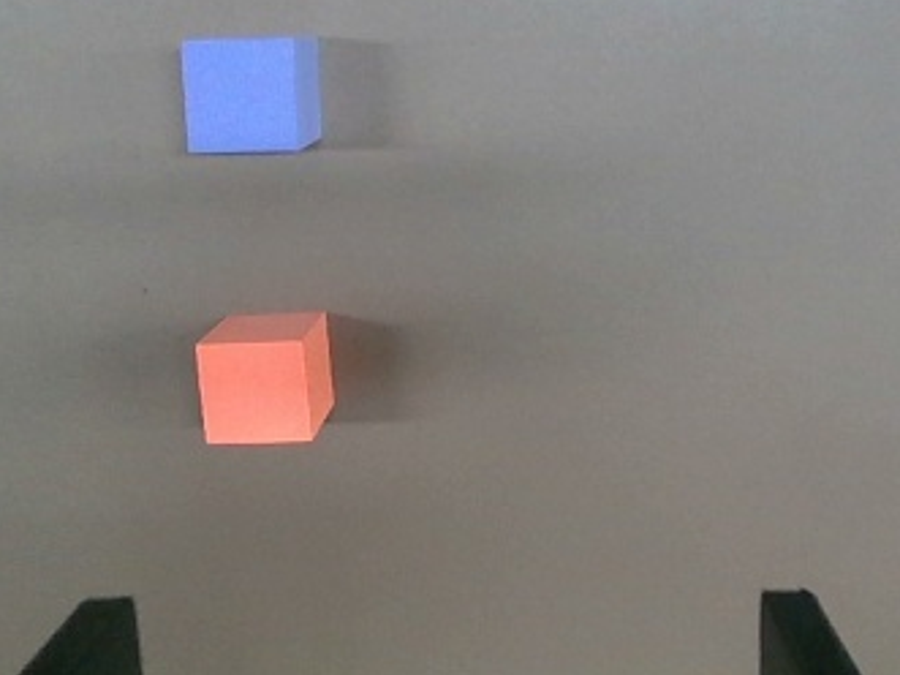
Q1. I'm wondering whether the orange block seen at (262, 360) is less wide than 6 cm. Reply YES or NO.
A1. NO

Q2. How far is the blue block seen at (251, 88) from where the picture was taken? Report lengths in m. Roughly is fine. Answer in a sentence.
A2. The estimated depth of the blue block seen at (251, 88) from the camera is 0.56 m.

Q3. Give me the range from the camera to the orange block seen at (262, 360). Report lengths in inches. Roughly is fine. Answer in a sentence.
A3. From the lens, the orange block seen at (262, 360) is about 23 in away.

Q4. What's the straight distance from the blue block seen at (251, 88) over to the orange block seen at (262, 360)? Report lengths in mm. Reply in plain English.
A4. Straight-line distance, the blue block seen at (251, 88) to the orange block seen at (262, 360): 153 mm.

